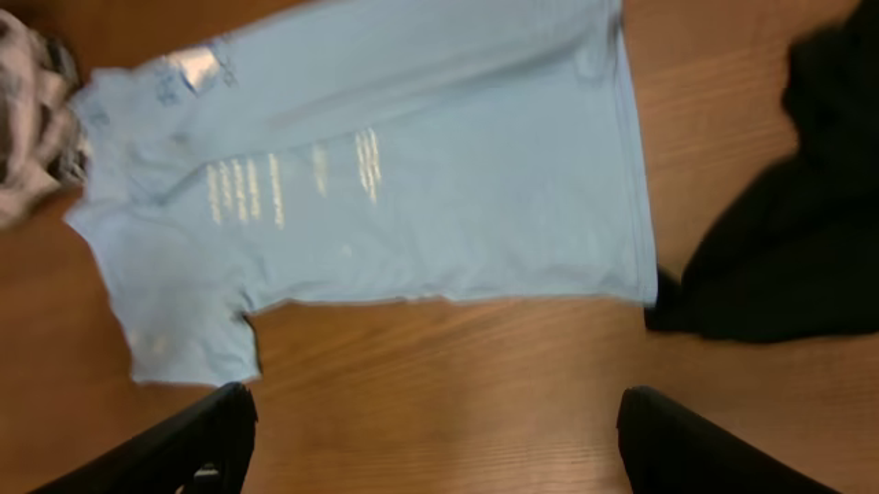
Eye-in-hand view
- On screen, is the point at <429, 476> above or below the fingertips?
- The point at <429, 476> appears below the fingertips in the camera image.
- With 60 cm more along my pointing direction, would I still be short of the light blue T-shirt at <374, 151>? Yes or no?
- no
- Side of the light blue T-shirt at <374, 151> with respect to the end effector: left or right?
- Confirmed: left.
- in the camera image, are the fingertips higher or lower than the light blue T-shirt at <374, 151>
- The fingertips are lower in the camera image.
